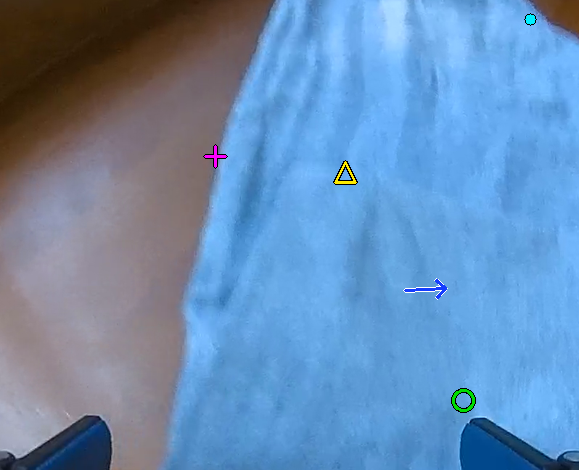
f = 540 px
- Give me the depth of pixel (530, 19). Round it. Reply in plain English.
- The range from the camera to pixel (530, 19) is 0.37 meters.
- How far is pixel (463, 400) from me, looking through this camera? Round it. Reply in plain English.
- From the viewpoint of this photo, pixel (463, 400) is 0.17 meters away.
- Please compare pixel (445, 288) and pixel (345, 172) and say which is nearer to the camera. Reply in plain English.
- Of pixel (445, 288) and pixel (345, 172), the shallower in depth is pixel (445, 288).
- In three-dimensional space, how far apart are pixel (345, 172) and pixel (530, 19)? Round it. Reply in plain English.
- Pixel (345, 172) and pixel (530, 19) sit about 0.25 meters from each other.
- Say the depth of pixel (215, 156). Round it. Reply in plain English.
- By my estimate, pixel (215, 156) is 0.26 meters from the camera.
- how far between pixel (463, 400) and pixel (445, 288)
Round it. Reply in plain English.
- Going straight from pixel (463, 400) to pixel (445, 288) covers 0.05 meters.
